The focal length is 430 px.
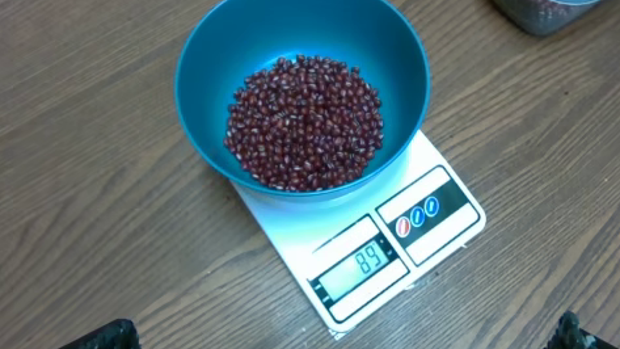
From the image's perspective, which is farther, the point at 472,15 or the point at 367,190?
the point at 472,15

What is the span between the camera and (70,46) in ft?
1.43

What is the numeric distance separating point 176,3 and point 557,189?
405 millimetres

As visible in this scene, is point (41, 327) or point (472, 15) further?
point (472, 15)

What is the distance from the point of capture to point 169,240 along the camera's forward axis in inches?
13.92

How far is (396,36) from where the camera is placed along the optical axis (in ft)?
1.01

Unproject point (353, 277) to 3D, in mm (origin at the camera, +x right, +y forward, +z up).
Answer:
(33, 315, -77)

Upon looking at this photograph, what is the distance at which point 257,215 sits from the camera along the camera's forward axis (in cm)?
33.3

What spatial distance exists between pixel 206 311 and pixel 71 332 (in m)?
0.10

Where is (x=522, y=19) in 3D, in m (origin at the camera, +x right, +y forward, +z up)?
(0.203, 0.394, 0.149)

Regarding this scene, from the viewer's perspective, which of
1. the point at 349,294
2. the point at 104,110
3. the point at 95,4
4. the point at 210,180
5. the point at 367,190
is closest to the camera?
the point at 349,294

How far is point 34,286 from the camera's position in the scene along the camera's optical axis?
1.138 ft

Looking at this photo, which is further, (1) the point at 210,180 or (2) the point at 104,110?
(2) the point at 104,110

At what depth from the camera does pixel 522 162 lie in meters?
0.36

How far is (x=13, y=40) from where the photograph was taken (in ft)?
1.45

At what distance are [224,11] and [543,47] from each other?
0.989 feet

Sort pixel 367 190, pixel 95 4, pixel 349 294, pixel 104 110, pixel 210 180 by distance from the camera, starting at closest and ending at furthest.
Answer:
pixel 349 294 → pixel 367 190 → pixel 210 180 → pixel 104 110 → pixel 95 4

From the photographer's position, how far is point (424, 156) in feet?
1.13

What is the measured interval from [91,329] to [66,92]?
0.22 meters

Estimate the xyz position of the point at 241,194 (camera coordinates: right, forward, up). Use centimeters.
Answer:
(-5.2, 34.0, -1.6)

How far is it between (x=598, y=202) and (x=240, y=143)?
300 millimetres

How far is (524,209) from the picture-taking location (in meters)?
0.34

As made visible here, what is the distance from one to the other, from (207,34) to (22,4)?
271 millimetres
